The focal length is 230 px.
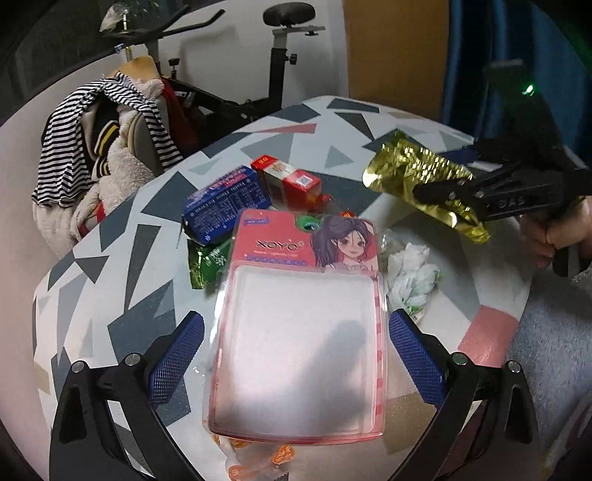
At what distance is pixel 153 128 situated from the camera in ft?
1.556

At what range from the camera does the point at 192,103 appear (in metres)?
0.807

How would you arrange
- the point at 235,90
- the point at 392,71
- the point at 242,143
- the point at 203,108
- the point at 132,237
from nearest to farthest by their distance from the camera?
the point at 132,237 < the point at 242,143 < the point at 392,71 < the point at 203,108 < the point at 235,90

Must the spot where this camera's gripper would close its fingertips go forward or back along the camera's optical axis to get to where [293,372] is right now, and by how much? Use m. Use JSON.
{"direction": "back", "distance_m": 0.024}

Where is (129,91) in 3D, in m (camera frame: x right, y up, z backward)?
(-0.495, 0.465, -0.423)

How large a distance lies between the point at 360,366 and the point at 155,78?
94.1 centimetres

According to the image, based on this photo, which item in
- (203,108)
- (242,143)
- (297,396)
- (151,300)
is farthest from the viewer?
(203,108)

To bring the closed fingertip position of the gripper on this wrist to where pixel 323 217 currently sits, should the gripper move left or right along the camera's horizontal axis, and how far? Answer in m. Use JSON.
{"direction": "right", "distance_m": 0.022}

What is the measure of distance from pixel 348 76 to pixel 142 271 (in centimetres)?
69.3

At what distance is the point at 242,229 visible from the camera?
156mm

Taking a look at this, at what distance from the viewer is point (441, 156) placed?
196mm

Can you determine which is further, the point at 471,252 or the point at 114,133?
the point at 114,133

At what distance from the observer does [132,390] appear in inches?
1.88

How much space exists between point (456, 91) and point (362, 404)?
75.7 centimetres

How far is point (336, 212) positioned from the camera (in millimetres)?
250

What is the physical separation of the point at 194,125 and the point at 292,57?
1.740 feet

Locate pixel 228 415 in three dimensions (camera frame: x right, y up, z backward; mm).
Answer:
(-34, -87, -89)

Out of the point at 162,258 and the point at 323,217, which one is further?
the point at 162,258

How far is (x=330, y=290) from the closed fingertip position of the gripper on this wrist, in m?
0.024

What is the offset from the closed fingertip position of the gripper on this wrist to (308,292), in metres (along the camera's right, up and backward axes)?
(0.009, 0.007, -0.004)

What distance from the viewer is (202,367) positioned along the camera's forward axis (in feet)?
0.560

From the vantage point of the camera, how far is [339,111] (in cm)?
44.5

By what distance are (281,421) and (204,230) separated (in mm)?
178

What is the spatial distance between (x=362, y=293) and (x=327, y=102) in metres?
0.529

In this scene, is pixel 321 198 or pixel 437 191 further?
pixel 321 198

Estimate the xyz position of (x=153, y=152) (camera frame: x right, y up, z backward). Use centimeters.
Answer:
(-37.7, 25.1, -48.9)

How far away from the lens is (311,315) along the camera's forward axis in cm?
12.6
